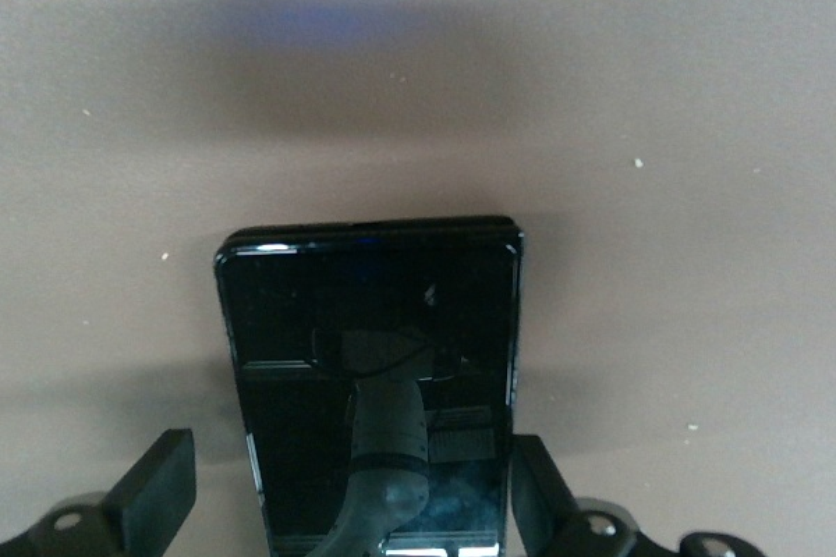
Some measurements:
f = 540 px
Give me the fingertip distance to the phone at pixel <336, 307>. 6.1 centimeters
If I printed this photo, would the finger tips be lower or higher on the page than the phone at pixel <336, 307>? lower
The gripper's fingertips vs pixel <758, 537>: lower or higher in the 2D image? higher
